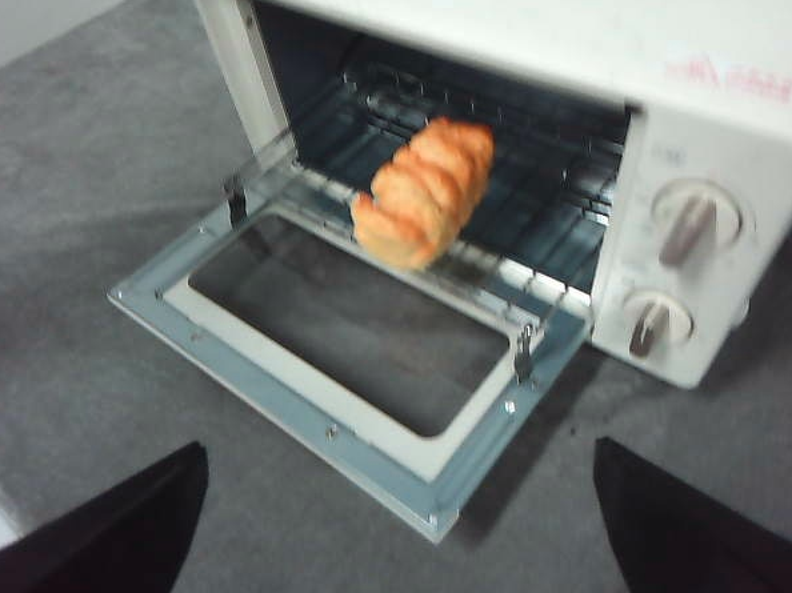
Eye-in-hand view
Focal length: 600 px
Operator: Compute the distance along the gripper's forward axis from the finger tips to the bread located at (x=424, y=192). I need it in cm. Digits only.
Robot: 23.7
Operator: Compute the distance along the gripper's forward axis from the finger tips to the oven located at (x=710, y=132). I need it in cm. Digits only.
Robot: 13.7
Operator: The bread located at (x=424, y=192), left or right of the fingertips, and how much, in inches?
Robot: 0.5 right
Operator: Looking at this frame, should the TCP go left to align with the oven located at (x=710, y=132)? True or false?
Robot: false
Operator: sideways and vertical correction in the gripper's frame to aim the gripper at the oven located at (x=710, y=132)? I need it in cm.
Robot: 11.8 right; 5.4 up
